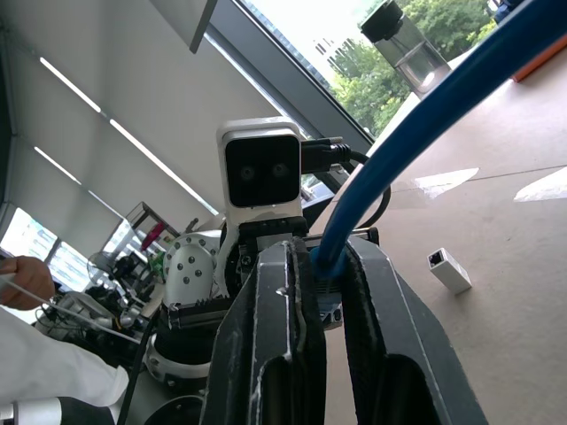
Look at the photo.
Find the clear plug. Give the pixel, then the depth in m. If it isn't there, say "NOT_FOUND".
NOT_FOUND
camera to the surface at column 525, row 295 distance pls
A rough figure will do.
about 0.24 metres
